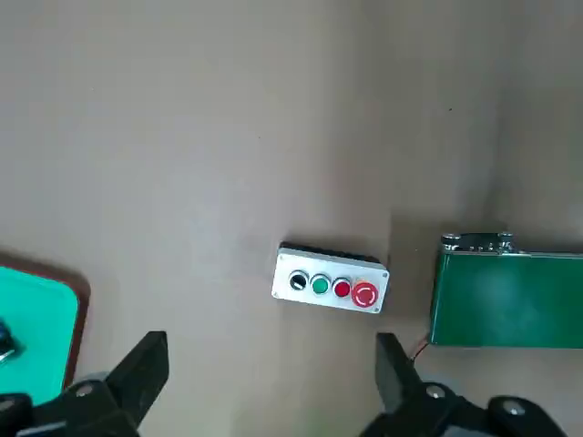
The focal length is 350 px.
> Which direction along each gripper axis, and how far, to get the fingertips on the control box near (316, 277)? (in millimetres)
right by 37 mm / down by 75 mm / forward by 362 mm
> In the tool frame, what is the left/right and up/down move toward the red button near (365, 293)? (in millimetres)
right by 108 mm / down by 97 mm
